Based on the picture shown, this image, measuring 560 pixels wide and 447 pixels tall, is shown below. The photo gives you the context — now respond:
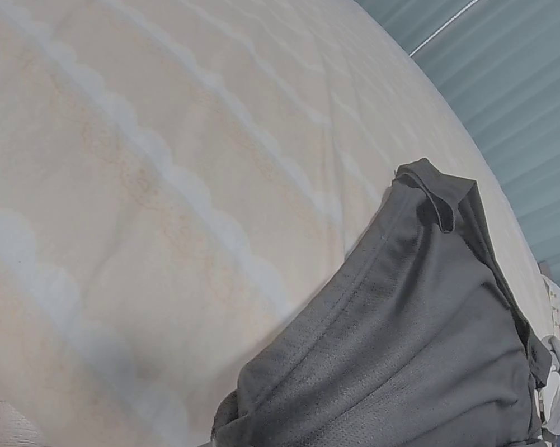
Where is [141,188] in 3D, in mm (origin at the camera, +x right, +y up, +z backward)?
(-59, 17, -119)

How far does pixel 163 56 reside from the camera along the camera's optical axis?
0.173m

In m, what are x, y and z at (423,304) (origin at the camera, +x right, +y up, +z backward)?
(0.099, -0.050, -0.185)

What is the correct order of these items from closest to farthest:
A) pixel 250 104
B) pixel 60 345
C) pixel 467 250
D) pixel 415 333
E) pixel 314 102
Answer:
1. pixel 60 345
2. pixel 415 333
3. pixel 250 104
4. pixel 314 102
5. pixel 467 250

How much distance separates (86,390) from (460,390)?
0.828ft

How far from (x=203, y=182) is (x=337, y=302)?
9.2cm

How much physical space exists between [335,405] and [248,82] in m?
0.217

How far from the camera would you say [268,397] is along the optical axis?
0.346 ft

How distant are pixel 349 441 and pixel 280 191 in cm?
14.0

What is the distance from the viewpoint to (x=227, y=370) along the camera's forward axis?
0.103 m

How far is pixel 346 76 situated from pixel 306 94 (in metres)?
0.135

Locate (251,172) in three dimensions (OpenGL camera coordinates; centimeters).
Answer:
(-1.5, 2.9, -16.5)

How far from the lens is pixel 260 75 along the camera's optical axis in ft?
0.753

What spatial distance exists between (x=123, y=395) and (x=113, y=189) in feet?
0.272

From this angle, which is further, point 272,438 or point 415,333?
point 415,333

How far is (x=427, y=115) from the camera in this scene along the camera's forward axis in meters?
0.588

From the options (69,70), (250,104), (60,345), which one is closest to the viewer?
(60,345)

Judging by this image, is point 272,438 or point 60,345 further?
point 272,438

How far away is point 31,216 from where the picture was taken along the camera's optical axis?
0.278 feet

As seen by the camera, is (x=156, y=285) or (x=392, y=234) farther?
(x=392, y=234)

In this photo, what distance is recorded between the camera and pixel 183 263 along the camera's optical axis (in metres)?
0.114

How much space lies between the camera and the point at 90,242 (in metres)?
0.094

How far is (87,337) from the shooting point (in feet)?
0.260
